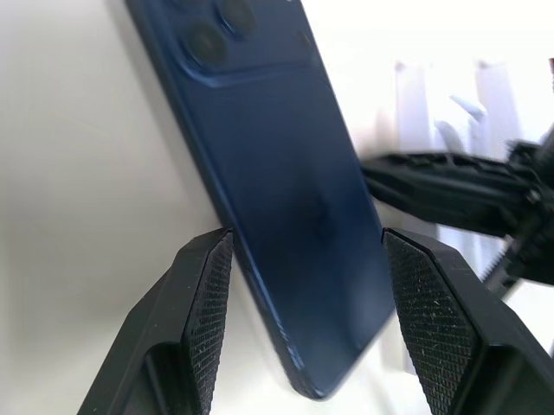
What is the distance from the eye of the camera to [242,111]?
10.7 centimetres

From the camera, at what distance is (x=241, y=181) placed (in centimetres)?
10.4

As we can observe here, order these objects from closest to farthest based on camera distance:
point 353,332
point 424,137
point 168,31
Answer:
point 168,31 → point 353,332 → point 424,137

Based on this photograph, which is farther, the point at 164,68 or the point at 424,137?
the point at 424,137

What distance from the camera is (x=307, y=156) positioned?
128 millimetres

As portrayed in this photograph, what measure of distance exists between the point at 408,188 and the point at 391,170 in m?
0.010

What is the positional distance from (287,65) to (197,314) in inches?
3.62

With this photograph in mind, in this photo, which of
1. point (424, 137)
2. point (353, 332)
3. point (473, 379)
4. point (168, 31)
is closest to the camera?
point (473, 379)

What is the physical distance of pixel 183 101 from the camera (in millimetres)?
95

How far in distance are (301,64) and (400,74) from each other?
0.118 m

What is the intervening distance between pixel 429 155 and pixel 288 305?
0.299ft

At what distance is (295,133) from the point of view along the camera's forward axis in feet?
0.407

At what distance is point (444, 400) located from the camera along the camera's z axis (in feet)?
0.218

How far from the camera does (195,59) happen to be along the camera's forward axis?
0.096 m

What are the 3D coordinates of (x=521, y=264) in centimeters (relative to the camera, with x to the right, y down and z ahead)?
(9.7, 2.2, 13.4)

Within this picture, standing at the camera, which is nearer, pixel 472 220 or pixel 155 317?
pixel 155 317

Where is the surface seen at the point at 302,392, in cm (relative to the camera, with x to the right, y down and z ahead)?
(0.9, 6.6, 12.1)

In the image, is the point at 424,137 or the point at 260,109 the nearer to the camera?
the point at 260,109

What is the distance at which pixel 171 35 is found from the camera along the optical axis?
93 mm

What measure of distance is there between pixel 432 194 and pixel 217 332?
0.105 meters

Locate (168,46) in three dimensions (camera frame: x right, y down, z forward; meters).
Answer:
(-0.030, -0.045, 0.093)

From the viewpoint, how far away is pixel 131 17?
0.330 feet

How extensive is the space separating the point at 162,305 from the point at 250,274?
44mm
